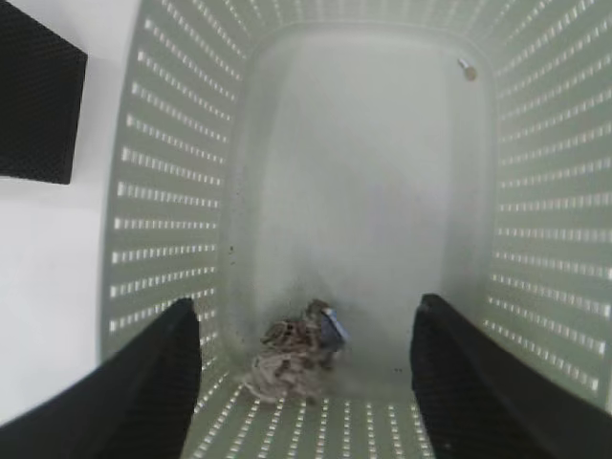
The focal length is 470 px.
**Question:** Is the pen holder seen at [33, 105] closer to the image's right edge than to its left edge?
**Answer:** No.

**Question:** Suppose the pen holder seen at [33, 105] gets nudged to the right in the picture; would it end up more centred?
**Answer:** Yes.

